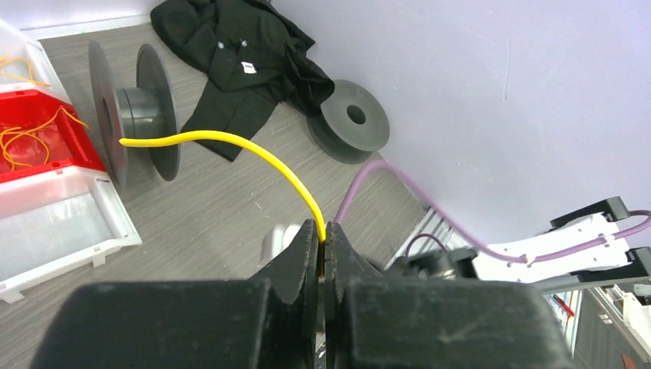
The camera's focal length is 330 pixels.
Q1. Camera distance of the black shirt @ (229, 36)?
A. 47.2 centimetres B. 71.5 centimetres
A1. B.

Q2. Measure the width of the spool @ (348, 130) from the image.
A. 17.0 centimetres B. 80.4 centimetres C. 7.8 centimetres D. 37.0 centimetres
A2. A.

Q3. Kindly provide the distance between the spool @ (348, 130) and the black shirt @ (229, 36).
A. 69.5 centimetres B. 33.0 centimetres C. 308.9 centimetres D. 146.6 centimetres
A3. B.

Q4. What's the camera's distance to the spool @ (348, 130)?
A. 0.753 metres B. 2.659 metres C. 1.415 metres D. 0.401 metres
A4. A.

